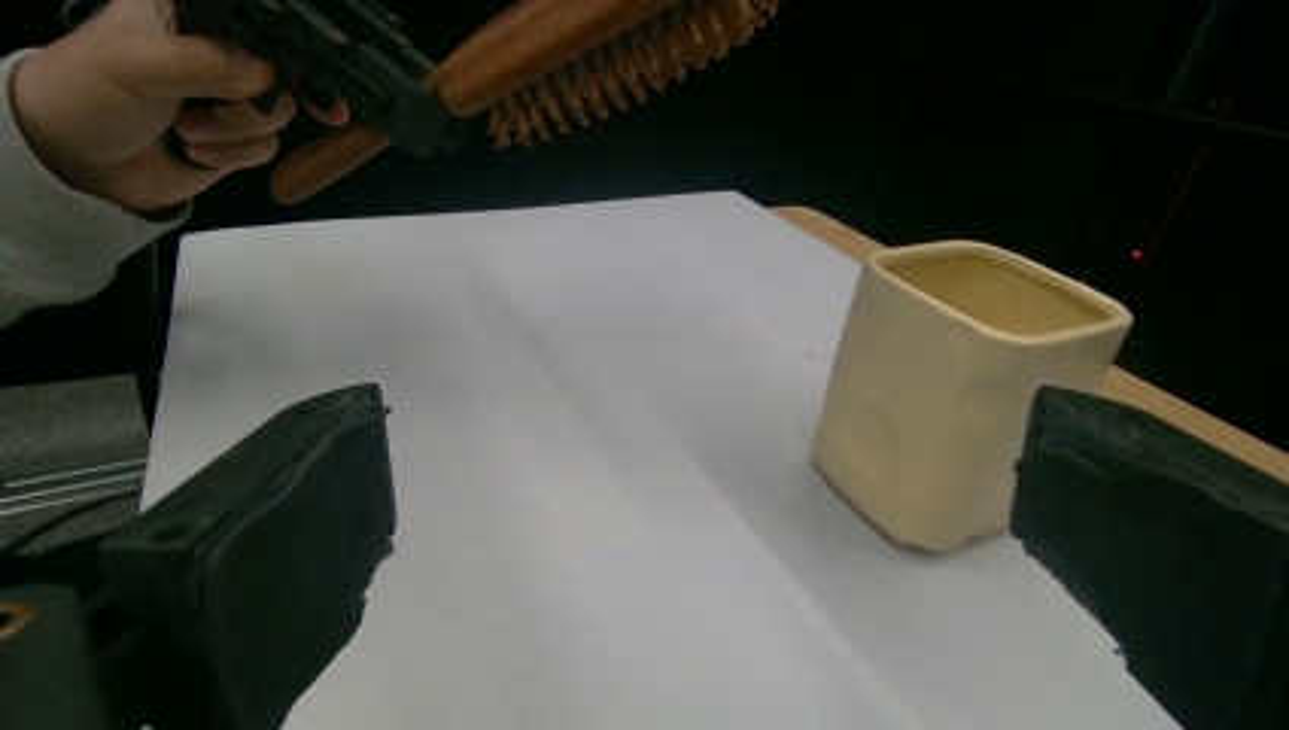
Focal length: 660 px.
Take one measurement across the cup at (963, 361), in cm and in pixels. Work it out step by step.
True size: about 13.5 cm
Endpoints: (879, 531), (1016, 257)
Size in the image = sqrt((1016 - 879)^2 + (531 - 257)^2) = 306 px
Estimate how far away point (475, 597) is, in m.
0.246
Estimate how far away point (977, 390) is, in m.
0.234
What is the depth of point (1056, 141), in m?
1.287
